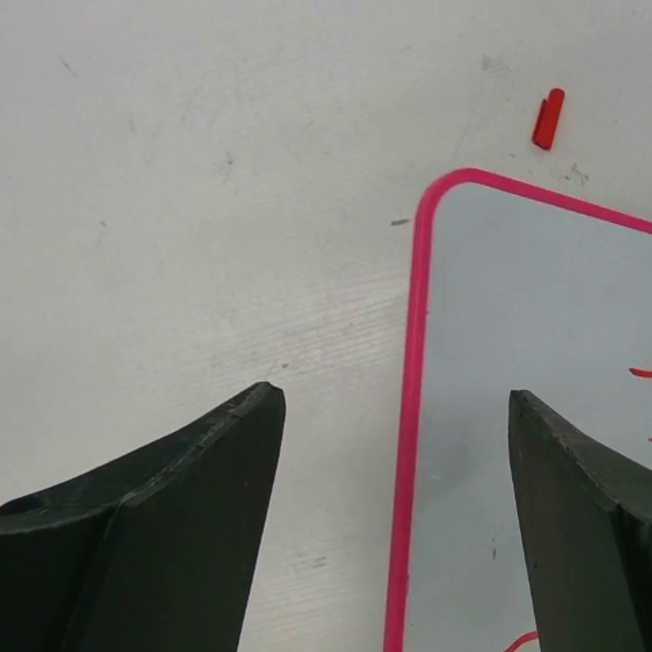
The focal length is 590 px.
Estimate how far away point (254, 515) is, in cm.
12.6
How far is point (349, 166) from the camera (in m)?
0.404
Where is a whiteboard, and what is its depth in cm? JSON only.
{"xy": [584, 306], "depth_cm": 26.7}
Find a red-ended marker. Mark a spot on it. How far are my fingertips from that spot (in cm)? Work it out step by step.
Where the fingertips would meet: pixel (390, 400), depth ≈ 14.9 cm
Red-ended marker: pixel (552, 105), depth ≈ 40.3 cm
Forward = object depth - fingertip depth = 40.3 - 14.9 = 25.4 cm
Right of the fingertips ≈ 10.2 cm
Down from the fingertips ≈ -17.4 cm
Straight-line distance = √(forward² + right² + down²) = √(25.4² + 10.2² + (-17.4)²) = 32.4 cm
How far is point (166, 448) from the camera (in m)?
0.100
